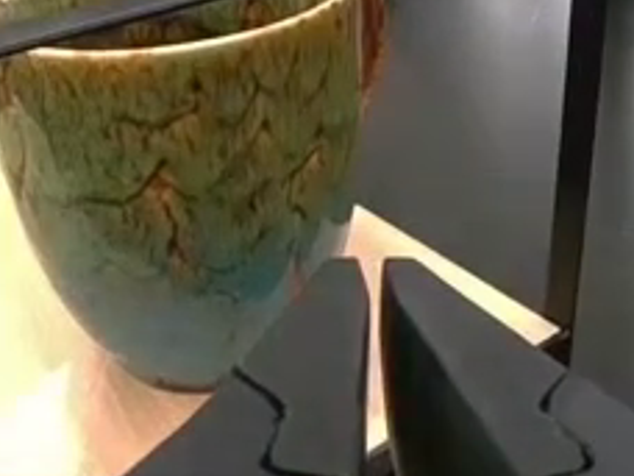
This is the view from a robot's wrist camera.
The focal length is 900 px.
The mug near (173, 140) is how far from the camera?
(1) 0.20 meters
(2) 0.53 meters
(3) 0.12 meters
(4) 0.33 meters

1

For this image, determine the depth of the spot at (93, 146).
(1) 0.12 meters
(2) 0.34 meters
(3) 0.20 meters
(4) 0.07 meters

3

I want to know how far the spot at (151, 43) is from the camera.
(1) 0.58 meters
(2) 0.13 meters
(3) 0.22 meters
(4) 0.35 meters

3

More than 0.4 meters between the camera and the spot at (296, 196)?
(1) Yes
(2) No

2

